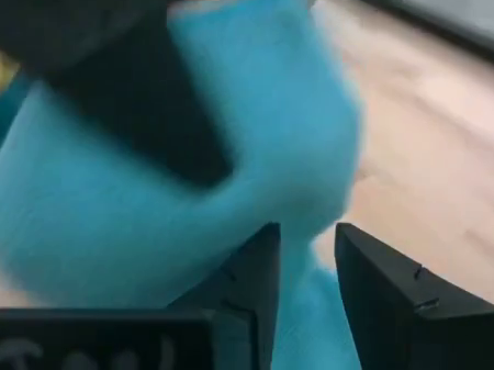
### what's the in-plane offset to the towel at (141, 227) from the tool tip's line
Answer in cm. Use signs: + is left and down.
(+4.3, -1.3)

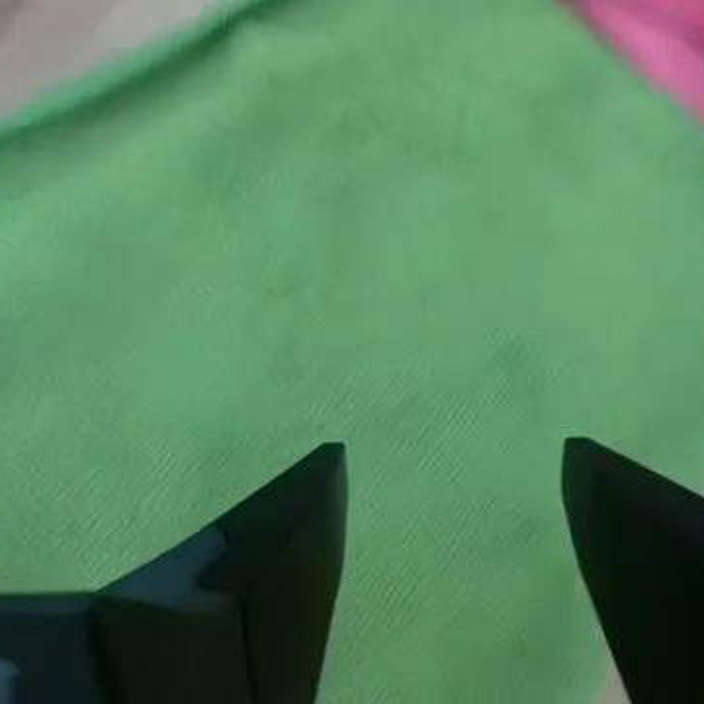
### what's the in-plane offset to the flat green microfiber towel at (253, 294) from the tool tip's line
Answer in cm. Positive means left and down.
(+4.4, -1.7)

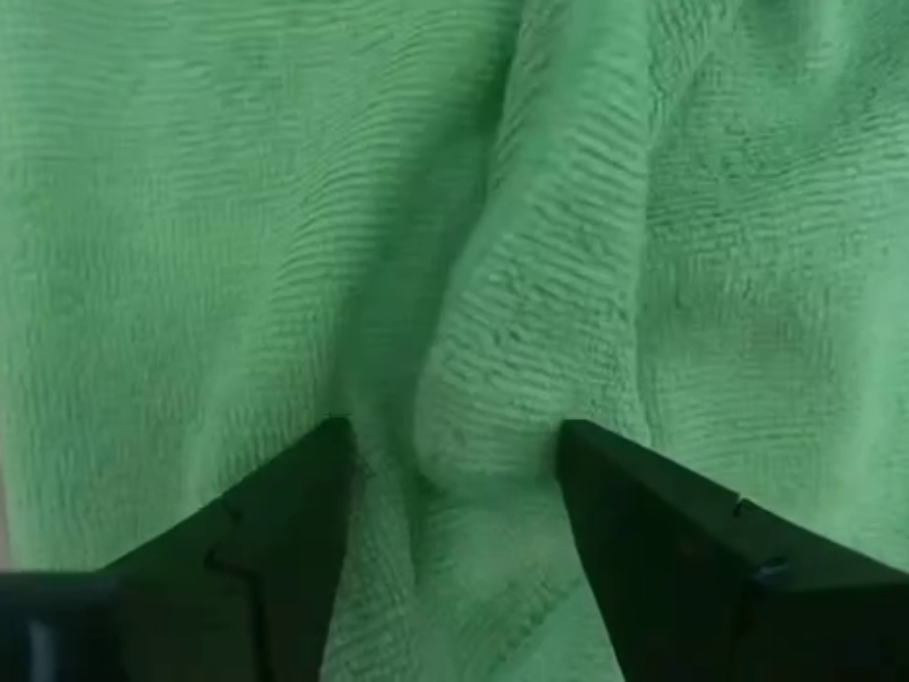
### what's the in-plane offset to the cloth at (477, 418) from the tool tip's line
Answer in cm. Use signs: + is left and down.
(-0.2, -0.7)

